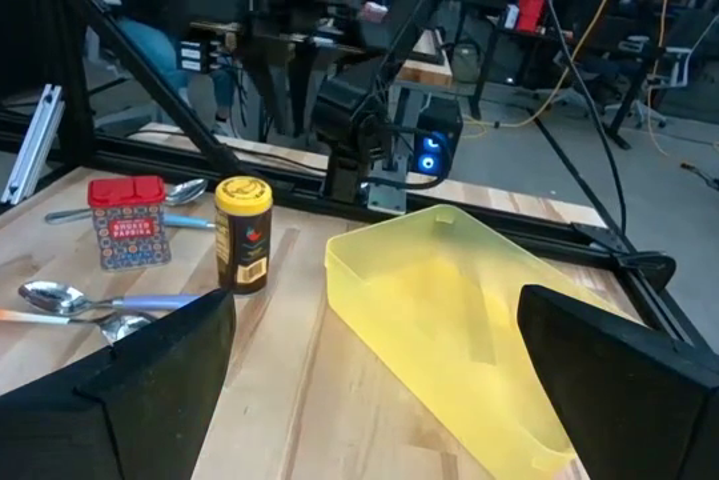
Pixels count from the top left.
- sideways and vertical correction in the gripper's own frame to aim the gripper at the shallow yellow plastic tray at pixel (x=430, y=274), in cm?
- Shift 8.4 centimeters to the right and 15.9 centimeters down.
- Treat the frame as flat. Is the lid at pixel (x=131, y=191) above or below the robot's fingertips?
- The lid at pixel (x=131, y=191) appears above the robot's fingertips in the frame.
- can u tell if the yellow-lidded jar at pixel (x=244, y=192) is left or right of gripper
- Easy: left.
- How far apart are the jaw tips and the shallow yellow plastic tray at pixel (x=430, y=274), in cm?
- My estimate: 40.0 centimeters.
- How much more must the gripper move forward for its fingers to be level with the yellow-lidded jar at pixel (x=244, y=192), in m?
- Roughly 0.266 meters ahead of the tips.
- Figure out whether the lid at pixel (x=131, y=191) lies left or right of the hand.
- Easy: left.
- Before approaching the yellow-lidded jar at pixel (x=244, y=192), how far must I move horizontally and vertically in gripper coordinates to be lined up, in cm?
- The in-plane displacement from the gripper axis to the yellow-lidded jar at pixel (x=244, y=192) amounts to 9.9 centimeters to the left and 3.9 centimeters down.
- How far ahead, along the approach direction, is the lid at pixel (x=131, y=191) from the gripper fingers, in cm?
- Close to 29.4 centimeters.
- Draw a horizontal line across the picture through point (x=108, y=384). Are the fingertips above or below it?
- In the picture, the fingertips are above point (x=108, y=384).
